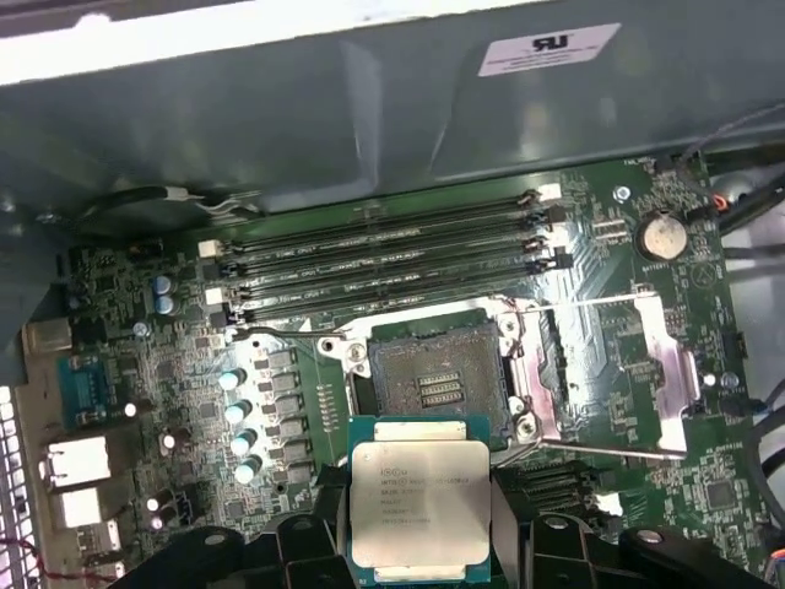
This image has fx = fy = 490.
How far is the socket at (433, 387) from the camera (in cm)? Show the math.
Actual size ≈ 5.8 cm
Edges: (375, 395), (503, 379)
Size in pixels = √((503 − 375)² + (395 − 379)²) = 129 px
Distance = focal length × actual size ÷ size in pixels = 490 × 5.8 ÷ 129 = 22.0 cm
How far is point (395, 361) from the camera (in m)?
0.219
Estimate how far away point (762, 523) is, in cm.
22.6
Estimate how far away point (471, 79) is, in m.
0.125
